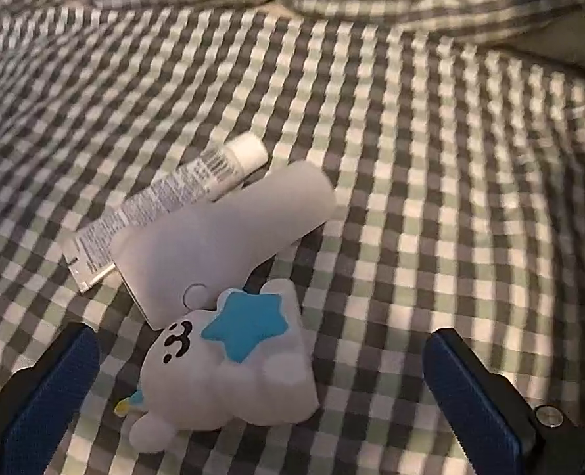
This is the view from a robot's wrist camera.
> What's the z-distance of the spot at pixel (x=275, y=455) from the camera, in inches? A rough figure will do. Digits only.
6
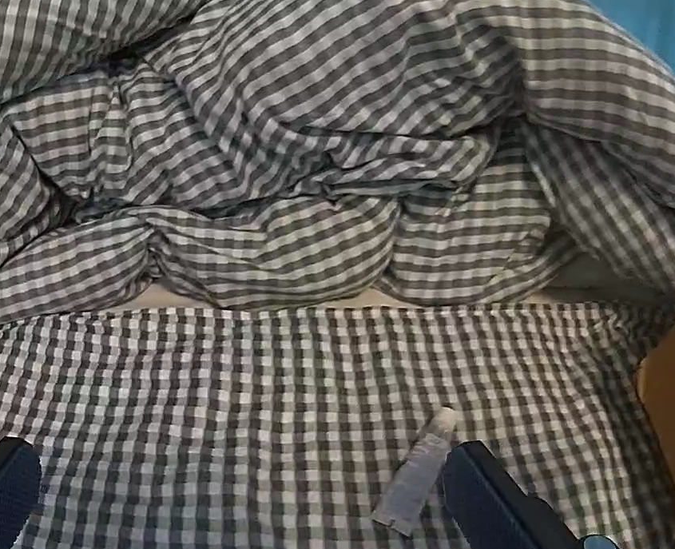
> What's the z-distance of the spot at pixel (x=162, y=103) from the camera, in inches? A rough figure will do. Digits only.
18
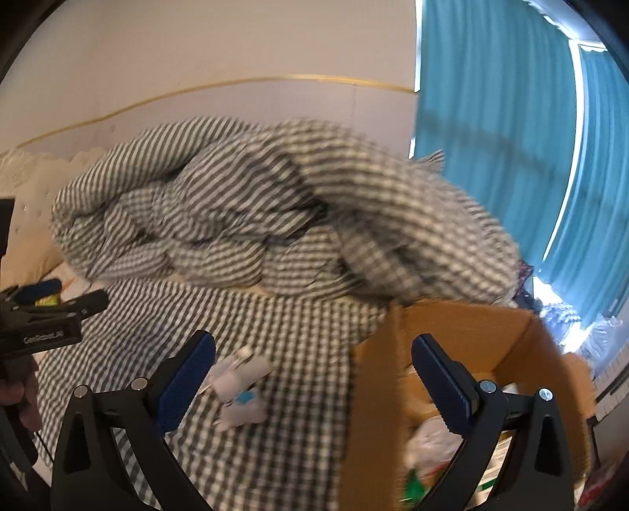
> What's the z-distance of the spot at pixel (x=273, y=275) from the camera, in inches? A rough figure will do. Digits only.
20
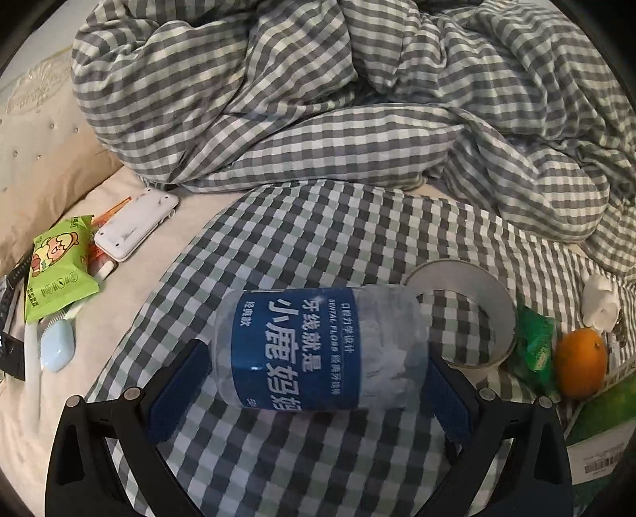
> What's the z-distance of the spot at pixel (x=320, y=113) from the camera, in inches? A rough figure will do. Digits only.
8
